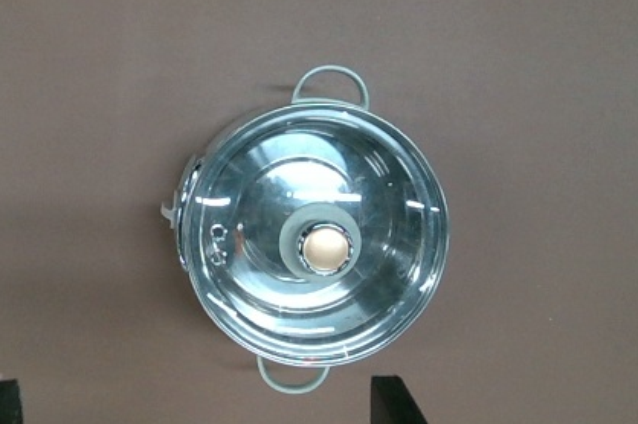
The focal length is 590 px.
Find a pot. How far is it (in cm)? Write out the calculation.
Position in the image: (309, 217)
Endpoints: (237, 124), (390, 341)
Apparent size = sqrt((390 - 237)^2 + (341 - 124)^2) = 266 px
Actual size: about 24.7 cm
Depth = focal length * actual size / apparent size = 590 * 24.7 / 266 = 54.8 cm
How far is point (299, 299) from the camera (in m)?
0.617
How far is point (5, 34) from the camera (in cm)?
64.4
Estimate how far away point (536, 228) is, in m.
0.674
